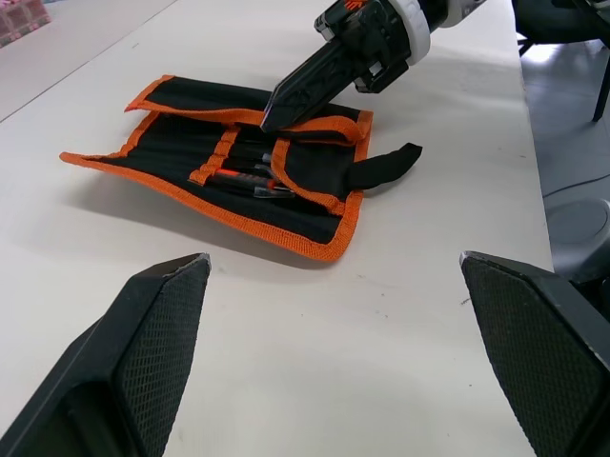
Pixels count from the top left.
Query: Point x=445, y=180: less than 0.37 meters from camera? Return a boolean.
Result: True
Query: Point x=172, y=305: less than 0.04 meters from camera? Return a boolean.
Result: False
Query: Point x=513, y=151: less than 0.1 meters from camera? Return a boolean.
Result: False
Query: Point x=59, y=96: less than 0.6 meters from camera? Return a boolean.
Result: True
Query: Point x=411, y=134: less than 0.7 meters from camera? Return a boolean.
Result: True
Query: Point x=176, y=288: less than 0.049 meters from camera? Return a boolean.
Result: False
